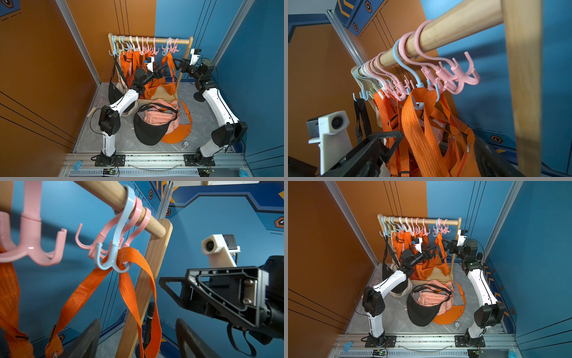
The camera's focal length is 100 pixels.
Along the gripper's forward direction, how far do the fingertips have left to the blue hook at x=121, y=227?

2.7 inches.

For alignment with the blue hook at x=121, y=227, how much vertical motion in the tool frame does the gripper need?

Up 2.9 inches.

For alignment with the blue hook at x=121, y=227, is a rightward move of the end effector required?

Nope.

